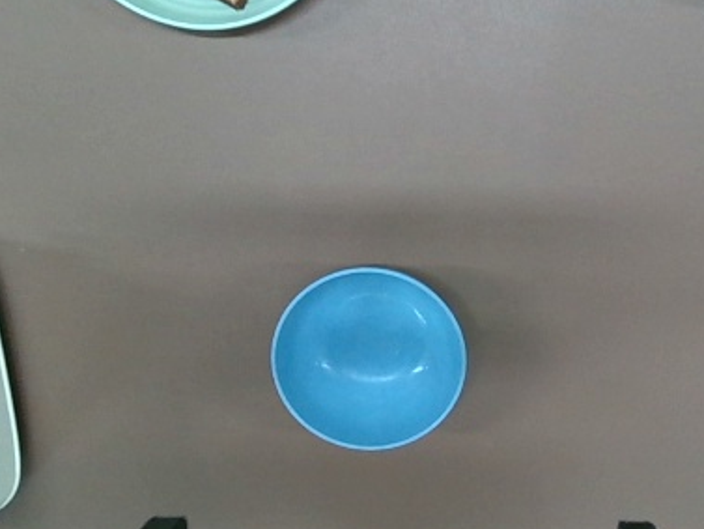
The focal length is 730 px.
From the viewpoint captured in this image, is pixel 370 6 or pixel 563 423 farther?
pixel 563 423

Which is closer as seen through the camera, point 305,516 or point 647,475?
point 647,475

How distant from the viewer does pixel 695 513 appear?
56.3cm

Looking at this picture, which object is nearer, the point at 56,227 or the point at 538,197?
the point at 538,197

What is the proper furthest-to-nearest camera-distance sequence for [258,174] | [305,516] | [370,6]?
[305,516] → [258,174] → [370,6]

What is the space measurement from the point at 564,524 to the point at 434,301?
0.754 ft

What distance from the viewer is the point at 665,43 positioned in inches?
18.50

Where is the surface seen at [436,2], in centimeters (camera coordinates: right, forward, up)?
(5.7, 48.0, 17.5)

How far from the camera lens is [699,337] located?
0.52m

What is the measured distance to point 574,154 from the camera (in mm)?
497

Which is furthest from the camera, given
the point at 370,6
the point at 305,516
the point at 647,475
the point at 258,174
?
the point at 305,516

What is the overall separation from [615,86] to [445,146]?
0.12m

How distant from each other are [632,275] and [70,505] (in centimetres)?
47.9

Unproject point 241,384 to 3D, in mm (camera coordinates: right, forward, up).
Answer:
(-82, 570, -91)

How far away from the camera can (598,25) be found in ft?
1.55

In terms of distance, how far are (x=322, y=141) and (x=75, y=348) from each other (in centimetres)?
24.6

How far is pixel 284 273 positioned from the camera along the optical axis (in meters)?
0.54

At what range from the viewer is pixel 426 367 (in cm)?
53.0

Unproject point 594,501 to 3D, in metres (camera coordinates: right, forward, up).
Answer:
(0.198, 0.569, -0.194)

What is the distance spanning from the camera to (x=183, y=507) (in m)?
0.60

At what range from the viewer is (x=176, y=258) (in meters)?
0.55

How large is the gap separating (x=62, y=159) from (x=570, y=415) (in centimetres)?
41.8

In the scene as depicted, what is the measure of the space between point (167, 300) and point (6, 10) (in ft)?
0.72
